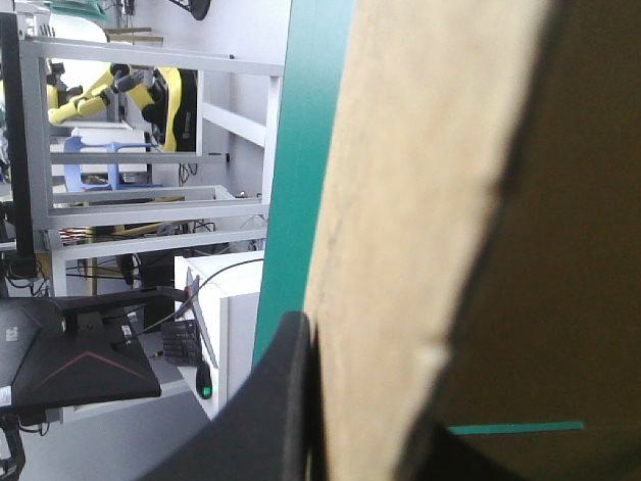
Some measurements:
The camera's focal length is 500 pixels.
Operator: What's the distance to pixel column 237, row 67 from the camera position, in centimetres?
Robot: Around 204.6 cm
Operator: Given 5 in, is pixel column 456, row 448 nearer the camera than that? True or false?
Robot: True
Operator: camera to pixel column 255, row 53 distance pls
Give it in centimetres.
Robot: Around 258.9 cm
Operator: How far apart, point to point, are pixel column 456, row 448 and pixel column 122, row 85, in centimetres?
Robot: Around 365.8 cm
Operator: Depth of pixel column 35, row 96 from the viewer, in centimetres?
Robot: Around 171.7 cm
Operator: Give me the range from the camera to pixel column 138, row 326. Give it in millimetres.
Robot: Around 1719 mm
